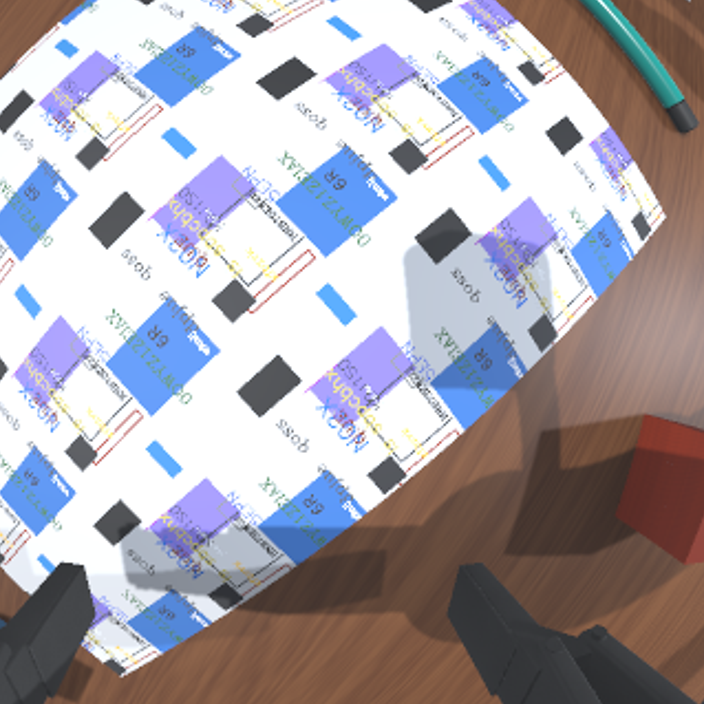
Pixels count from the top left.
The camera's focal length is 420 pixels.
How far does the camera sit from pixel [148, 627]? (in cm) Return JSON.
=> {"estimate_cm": 11.5}
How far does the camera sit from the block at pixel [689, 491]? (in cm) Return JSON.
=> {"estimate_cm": 10.8}
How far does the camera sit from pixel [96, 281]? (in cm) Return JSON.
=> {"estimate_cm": 10.7}
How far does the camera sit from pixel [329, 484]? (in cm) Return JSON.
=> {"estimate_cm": 12.1}
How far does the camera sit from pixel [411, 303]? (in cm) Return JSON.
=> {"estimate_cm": 12.2}
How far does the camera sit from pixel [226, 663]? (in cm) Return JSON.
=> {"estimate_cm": 12.0}
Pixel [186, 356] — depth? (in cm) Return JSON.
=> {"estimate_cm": 11.3}
